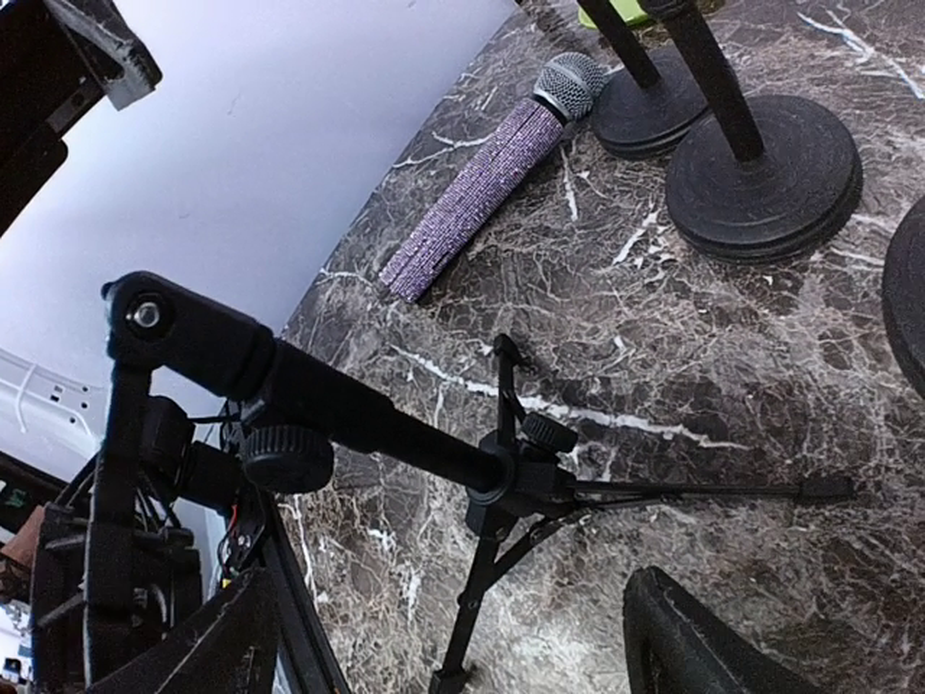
**Report fingertip-to-black pole seen at column 688, row 44 range. Report lengths in inches. Reply in plain English.**
Estimated at 8.1 inches.

**Side offset from my fingertips to the small tripod seen at column 541, row 487 in inches? Reply in plain English.**
Estimate: 1.2 inches to the right.

**How much up or down, in tool terms, separates the jaws' aim from the purple glitter microphone seen at column 570, row 83 in inches? Reply in plain English.**
Go 4.9 inches up.

**The purple glitter microphone seen at column 570, row 83 — how far ahead of the fingertips along the approach axis in inches? Reply in plain English.**
Around 12.0 inches to go.

**Is the gripper more to the left than the purple glitter microphone seen at column 570, row 83 is? True or false?**
true

**how far forward must the claw go to be level with the small tripod seen at column 541, row 487
Report lengths in inches. Reply in plain English.**
Roughly 2.7 inches.

